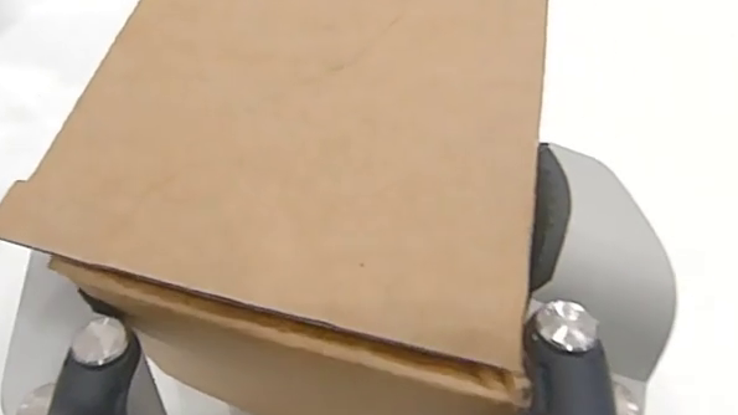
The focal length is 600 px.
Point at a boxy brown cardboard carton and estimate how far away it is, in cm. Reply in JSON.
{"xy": [308, 147], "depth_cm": 9.4}
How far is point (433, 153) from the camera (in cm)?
9.3
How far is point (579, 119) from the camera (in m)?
0.219
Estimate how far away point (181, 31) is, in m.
0.108
